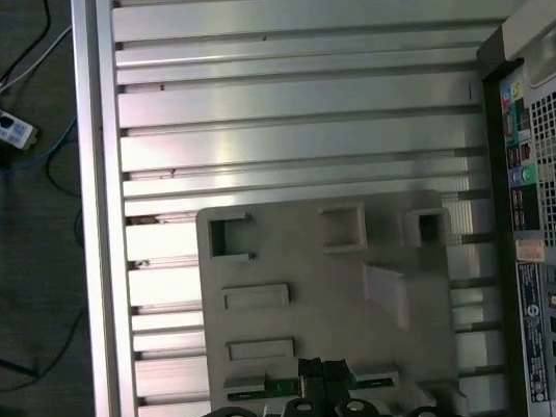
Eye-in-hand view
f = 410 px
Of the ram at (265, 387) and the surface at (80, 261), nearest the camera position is the ram at (265, 387).
